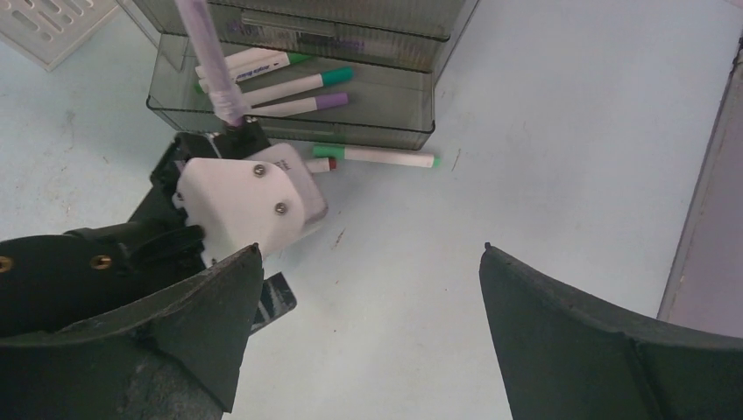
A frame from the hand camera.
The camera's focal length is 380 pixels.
<question>how much do we shift the wrist sideways to center the fingers on the purple marker
Reply in plain English.</question>
<answer>The left-right offset of the purple marker with respect to the end effector is 4.4 cm left.</answer>
<question>What's the distance from my viewpoint to the purple marker? Reply in plain English.</question>
<answer>Measured from the camera, the purple marker is 36.0 cm away.</answer>
